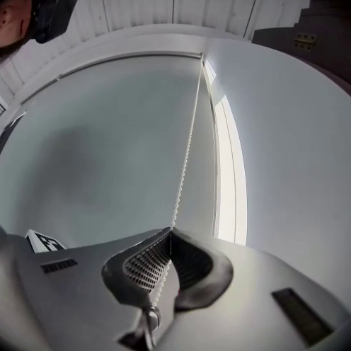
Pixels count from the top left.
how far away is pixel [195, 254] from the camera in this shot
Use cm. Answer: Maybe 7.1cm.
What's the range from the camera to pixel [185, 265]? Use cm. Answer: Its depth is about 7.7cm.
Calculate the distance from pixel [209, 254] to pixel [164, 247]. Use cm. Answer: The distance is about 4.7cm.
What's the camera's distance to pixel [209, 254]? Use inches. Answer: I'd say 2.4in.
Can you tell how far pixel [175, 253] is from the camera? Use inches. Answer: I'd say 3.7in.
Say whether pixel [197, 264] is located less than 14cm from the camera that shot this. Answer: Yes.
